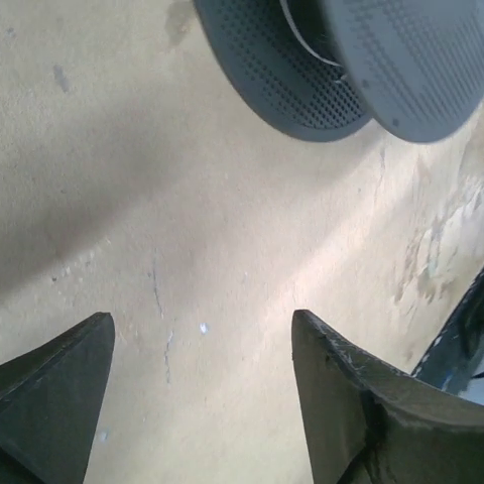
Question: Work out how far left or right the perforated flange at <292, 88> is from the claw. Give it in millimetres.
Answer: right 45

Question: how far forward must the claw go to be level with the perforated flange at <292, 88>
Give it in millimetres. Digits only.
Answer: 143

